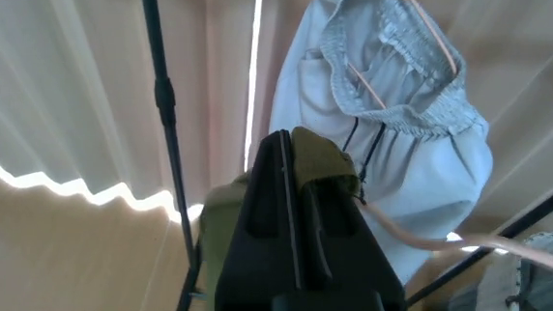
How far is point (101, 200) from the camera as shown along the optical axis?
4.011 ft

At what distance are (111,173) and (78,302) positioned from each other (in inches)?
17.25

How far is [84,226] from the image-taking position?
1.151 meters

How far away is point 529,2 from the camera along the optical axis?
0.511m

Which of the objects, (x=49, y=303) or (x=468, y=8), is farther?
(x=49, y=303)

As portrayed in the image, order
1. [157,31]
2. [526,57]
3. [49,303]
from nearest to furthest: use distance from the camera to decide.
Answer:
1. [157,31]
2. [526,57]
3. [49,303]

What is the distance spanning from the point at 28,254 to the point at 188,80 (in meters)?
0.940

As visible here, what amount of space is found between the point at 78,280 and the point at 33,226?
1.013 feet

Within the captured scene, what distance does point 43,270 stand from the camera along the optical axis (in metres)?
1.048

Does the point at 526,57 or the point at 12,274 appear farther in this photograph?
the point at 12,274

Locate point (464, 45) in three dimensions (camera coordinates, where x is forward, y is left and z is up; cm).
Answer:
(57.8, -34.1, 19.9)

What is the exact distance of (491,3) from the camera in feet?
1.694

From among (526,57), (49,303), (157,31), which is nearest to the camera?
(157,31)

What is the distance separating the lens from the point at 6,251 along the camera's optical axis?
1.078 meters

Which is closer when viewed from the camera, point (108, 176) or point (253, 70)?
point (253, 70)

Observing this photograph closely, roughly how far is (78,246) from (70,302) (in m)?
0.193

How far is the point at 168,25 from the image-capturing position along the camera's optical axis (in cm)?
60.4

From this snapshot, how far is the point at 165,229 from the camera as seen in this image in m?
1.168

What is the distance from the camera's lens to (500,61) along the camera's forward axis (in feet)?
1.958

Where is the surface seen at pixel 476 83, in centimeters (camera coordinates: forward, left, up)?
(64.3, -40.2, 14.5)

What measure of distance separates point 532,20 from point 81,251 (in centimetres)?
138.2

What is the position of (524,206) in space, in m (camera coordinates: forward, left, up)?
(0.954, -0.739, -0.152)

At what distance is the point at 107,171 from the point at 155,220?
256 mm
